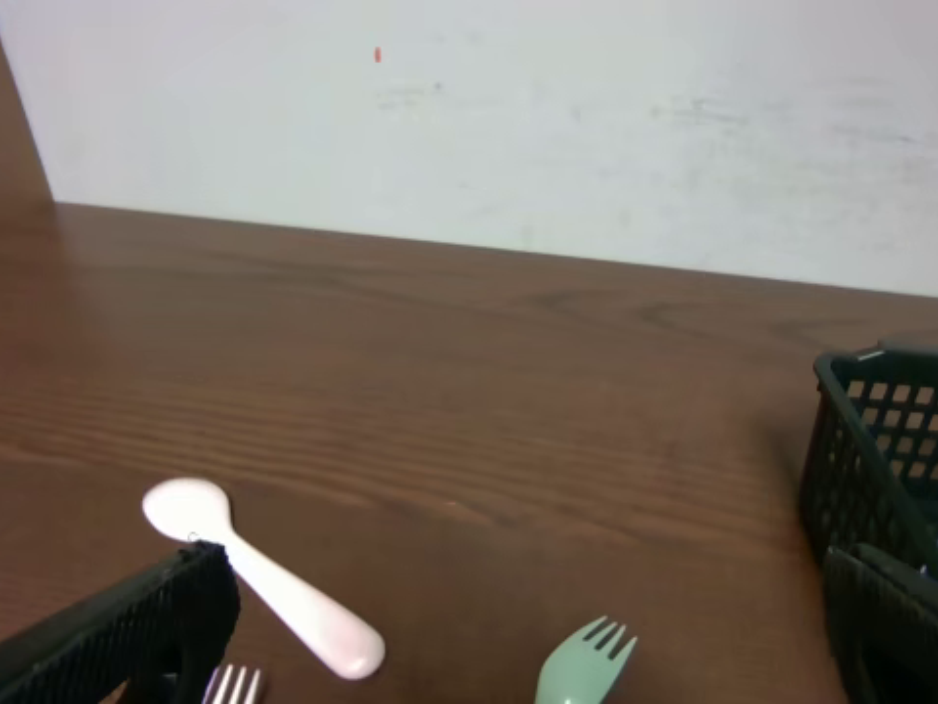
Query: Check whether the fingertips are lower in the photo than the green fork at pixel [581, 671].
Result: no
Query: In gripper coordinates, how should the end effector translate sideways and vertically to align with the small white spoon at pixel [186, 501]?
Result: left: 16.7 cm, then down: 13.3 cm
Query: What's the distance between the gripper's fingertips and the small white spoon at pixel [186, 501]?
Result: roughly 27.9 cm
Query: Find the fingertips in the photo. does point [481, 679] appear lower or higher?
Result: lower
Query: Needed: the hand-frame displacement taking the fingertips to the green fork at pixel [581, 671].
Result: right: 2.4 cm, then down: 14.8 cm, then forward: 9.7 cm
